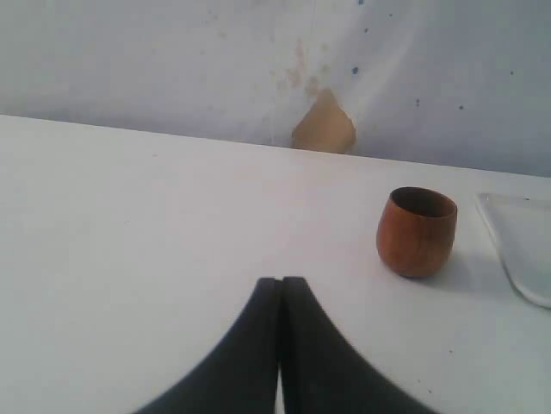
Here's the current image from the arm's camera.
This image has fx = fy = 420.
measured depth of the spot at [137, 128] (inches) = 26.2
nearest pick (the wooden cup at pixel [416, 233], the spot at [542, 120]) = wooden cup at pixel [416, 233]
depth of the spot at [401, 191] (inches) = 15.1
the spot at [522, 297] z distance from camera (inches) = 14.2
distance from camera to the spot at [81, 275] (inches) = 13.6
